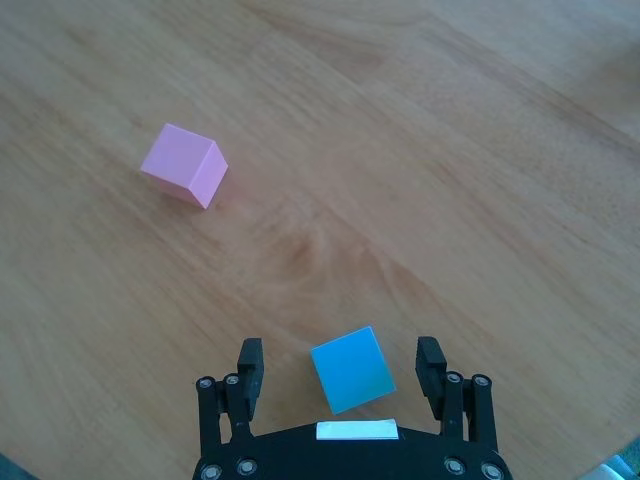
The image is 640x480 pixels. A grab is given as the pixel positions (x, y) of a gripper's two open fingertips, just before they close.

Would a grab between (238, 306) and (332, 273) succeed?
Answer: No

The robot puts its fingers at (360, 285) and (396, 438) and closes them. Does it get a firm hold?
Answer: Yes

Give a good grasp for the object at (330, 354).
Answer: [[300, 386], [397, 348]]

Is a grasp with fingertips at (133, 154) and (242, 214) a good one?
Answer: Yes

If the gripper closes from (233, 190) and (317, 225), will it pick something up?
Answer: No

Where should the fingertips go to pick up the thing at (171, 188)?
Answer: [[175, 225], [223, 133]]

